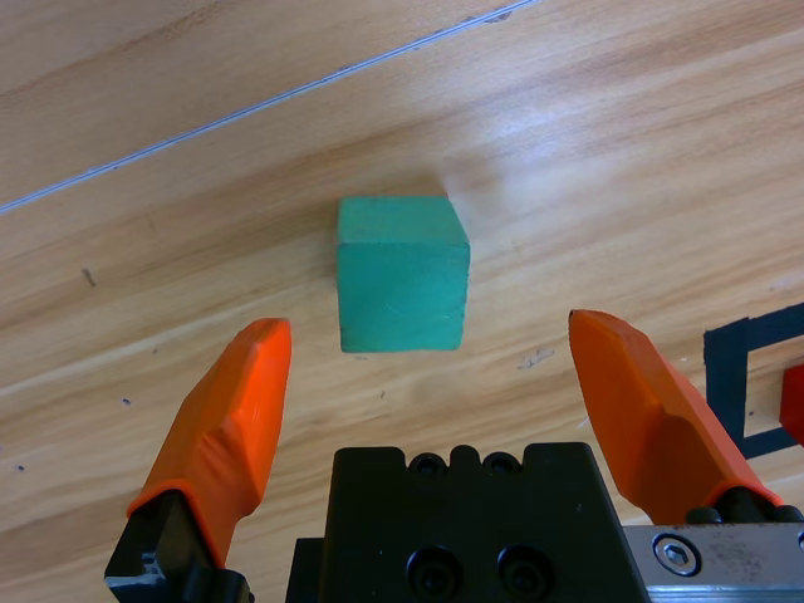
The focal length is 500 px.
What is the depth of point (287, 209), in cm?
17.9
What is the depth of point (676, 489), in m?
0.09
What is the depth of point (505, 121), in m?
0.17
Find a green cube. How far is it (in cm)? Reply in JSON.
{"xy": [402, 271], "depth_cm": 15.0}
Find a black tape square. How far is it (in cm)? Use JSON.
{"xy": [741, 378], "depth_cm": 24.0}
